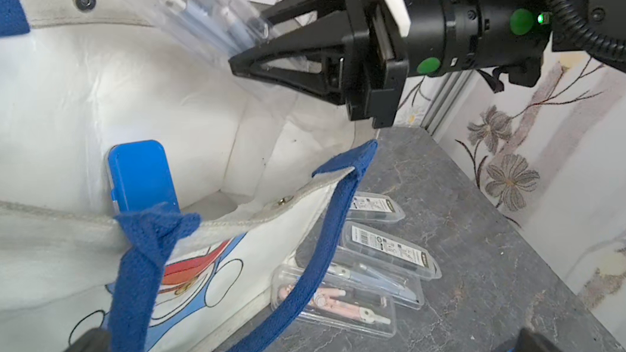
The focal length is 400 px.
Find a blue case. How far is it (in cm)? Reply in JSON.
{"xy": [141, 176], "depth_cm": 34.3}
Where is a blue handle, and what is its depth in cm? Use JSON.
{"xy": [141, 293], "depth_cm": 15.9}
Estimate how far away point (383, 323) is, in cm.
41.6
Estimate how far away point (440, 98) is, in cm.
89.9
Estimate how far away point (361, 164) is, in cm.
25.5
